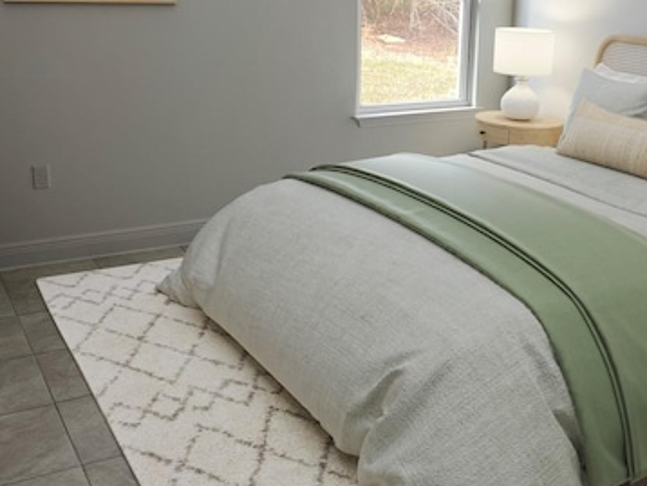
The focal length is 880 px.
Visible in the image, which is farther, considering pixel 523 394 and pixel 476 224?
pixel 476 224

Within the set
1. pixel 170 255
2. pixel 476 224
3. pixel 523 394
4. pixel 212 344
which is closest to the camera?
pixel 523 394

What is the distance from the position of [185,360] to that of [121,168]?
145 cm

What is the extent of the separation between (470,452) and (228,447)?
0.89 m

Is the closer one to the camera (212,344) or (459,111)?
(212,344)

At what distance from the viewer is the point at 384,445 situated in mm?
2378

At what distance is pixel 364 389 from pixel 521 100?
2769mm

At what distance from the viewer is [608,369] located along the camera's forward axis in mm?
2333

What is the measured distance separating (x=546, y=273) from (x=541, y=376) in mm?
362

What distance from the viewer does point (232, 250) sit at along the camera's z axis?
339 centimetres

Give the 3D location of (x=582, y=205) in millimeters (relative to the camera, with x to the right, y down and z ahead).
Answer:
(964, -139, 3202)

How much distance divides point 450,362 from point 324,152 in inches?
109

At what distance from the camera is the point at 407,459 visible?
228cm

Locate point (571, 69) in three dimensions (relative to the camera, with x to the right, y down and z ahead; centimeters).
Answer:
(141, -98, 484)

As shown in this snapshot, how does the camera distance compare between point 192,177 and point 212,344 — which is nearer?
point 212,344

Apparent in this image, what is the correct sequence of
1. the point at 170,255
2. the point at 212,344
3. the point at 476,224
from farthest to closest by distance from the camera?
the point at 170,255 > the point at 212,344 > the point at 476,224

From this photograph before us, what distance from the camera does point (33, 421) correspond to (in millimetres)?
3008

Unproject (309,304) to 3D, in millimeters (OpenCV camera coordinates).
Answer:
(-40, 194, 2849)

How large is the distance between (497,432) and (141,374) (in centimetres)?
150

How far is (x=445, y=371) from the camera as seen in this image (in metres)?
2.31

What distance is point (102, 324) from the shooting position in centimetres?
369

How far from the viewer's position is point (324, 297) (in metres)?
2.81

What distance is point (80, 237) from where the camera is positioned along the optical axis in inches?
176
